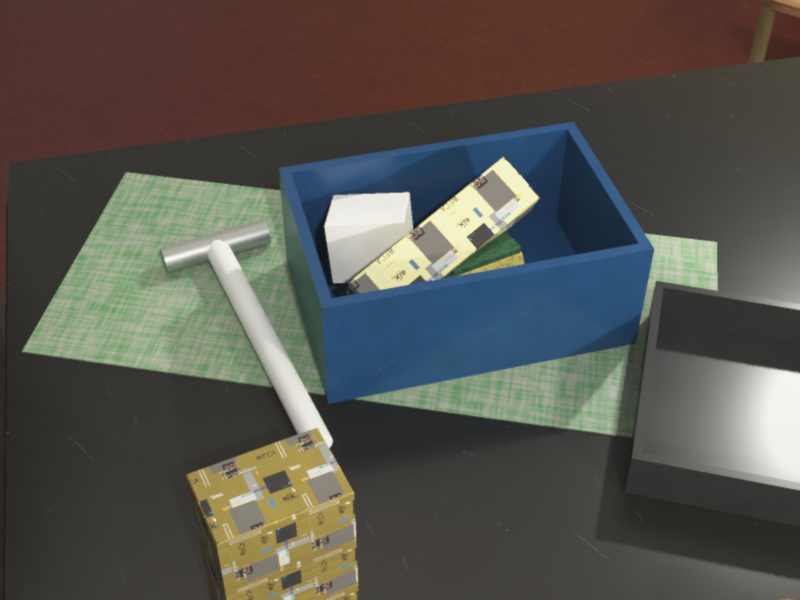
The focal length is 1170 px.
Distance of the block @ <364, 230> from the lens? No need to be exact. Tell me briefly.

Around 109 centimeters.

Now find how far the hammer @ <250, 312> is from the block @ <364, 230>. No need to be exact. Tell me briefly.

roughly 13 centimeters

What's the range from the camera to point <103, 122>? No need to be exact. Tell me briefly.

It's roughly 267 centimeters from the lens.

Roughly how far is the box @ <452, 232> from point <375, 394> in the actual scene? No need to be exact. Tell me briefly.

About 16 centimeters, straight-line.

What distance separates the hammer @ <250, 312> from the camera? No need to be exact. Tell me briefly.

About 111 centimeters.

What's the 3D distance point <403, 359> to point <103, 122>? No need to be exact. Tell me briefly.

~182 centimeters

